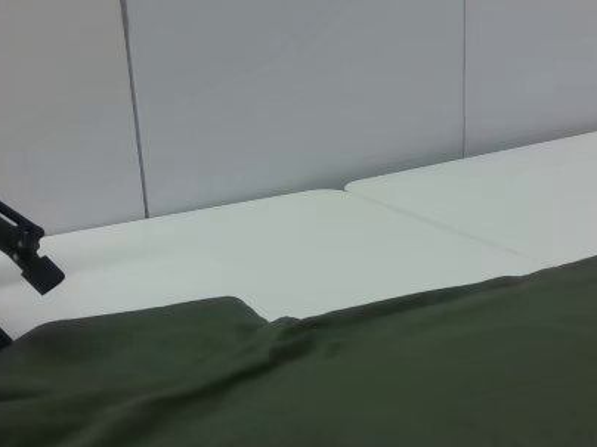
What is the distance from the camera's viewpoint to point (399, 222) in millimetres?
811

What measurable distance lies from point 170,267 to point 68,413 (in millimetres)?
268

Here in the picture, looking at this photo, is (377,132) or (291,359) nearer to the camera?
(291,359)

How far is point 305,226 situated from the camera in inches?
32.11

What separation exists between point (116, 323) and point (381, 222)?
0.300 m

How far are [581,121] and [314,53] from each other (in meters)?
0.396

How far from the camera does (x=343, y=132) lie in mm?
969

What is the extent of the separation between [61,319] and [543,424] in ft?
1.131

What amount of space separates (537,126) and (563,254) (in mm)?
437

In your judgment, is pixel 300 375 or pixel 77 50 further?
pixel 77 50

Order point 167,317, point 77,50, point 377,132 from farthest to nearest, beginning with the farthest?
1. point 377,132
2. point 77,50
3. point 167,317

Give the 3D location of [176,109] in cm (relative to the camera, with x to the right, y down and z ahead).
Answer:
(-11.9, -11.1, 87.0)

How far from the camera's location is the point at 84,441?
44.1 centimetres

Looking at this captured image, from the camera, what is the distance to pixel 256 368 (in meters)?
0.511

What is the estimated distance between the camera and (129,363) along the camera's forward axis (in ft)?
1.763

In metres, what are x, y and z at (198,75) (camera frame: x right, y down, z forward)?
(-0.097, -0.144, 0.872)

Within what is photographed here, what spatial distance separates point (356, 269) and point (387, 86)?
34.6 cm

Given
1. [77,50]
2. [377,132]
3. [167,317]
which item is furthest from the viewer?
[377,132]

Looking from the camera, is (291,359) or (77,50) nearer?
(291,359)

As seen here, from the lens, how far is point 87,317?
0.614m

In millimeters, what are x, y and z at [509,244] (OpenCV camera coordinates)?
(170, 17, 729)

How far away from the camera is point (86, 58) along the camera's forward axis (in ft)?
2.678

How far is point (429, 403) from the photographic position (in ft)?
1.521
